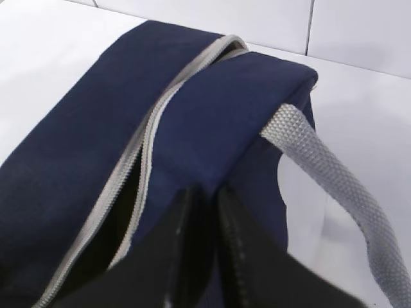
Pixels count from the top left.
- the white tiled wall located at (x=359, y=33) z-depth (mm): 385
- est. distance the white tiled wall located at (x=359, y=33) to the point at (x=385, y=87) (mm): 78
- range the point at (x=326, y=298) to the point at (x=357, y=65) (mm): 430
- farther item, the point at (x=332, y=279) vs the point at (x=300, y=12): point at (x=300, y=12)
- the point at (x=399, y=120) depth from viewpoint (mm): 376
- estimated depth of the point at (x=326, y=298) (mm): 57
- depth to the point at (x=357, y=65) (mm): 425
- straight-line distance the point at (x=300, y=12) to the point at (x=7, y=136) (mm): 447
